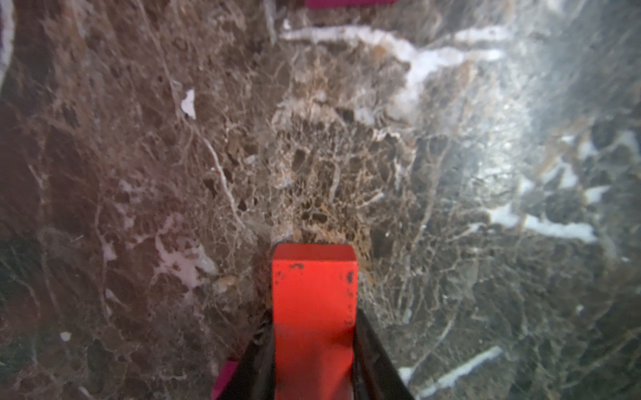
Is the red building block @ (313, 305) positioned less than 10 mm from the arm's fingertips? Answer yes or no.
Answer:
no
